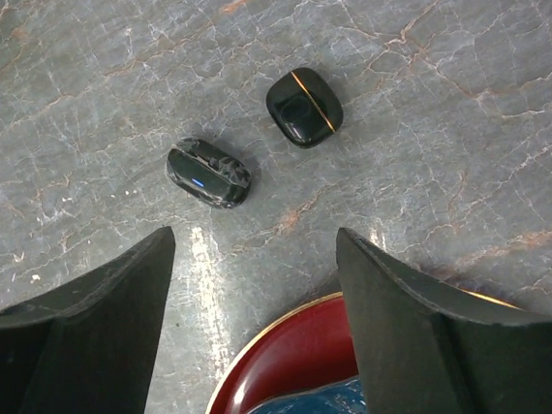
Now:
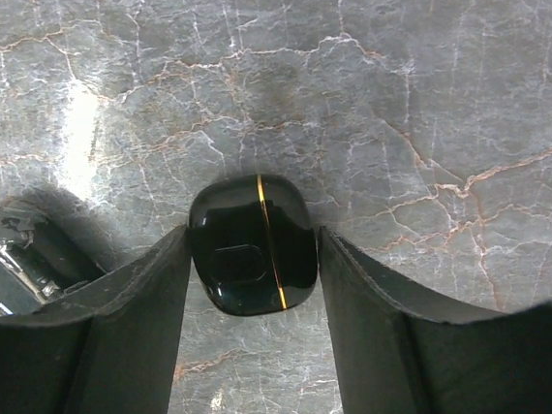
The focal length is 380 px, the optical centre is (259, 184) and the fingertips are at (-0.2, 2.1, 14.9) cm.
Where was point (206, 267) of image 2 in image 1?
[281, 122]
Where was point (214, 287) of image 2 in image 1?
[290, 130]
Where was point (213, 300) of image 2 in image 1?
[291, 140]
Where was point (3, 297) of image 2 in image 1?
[193, 175]
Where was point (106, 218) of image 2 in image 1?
[229, 135]
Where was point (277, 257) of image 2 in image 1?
[312, 101]
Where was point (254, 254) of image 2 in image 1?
[301, 99]
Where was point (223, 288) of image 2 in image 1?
[294, 126]
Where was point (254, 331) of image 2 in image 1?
[327, 169]
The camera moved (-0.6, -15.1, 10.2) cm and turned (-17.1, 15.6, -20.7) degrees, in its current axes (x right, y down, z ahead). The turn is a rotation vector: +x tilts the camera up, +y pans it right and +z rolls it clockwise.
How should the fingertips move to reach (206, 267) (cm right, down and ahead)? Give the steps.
Same point in image 1: (281, 122)
Lens distortion: small
With the camera's turn undone = (281, 122) rotated by (17.1, -15.6, 20.7) degrees = (220, -10)
Parallax in y = -10 - 267 = -277 px
Pixels from centre = -10 - 184 = -194 px
Depth = (focal length * move down - pixels from centre * move ahead) / parallax = (380 * (-15.1) - (-194) * 10.2) / (-277) = (-5738 - (-1978.8)) / (-277) = -3759.2 / (-277) = 13.6 cm
Right of the camera = (x - centre x) * depth / focal length = (206 - 259) * 13.6 / 380 = -1.9 cm
Down from the camera = (y - centre y) * depth / focal length = (267 - 184) * 13.6 / 380 = 3.0 cm
Offset = (right, down, depth) - fingertips = (-1.9, 3.0, 13.6) - (-0.2, 2.1, 14.9) = (-1.7, 0.9, -1.3) cm
Between the fingers? yes
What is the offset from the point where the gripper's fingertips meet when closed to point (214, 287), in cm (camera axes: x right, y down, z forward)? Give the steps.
Same point in image 1: (290, 130)
Lens distortion: small
With the camera's turn undone = (290, 130) rotated by (17.1, -15.6, 20.7) degrees = (226, 3)
Parallax in y = 3 - 287 = -284 px
Pixels from centre = 3 - 184 = -181 px
Depth = (focal length * move down - pixels from centre * move ahead) / parallax = (380 * (-15.1) - (-181) * 10.2) / (-284) = (-5738 - (-1846.2)) / (-284) = -3891.8 / (-284) = 13.7 cm
Right of the camera = (x - centre x) * depth / focal length = (214 - 259) * 13.7 / 380 = -1.6 cm
Down from the camera = (y - centre y) * depth / focal length = (287 - 184) * 13.7 / 380 = 3.7 cm
Offset = (right, down, depth) - fingertips = (-1.6, 3.7, 13.7) - (-0.2, 2.1, 14.9) = (-1.4, 1.6, -1.2) cm
Between the fingers? yes
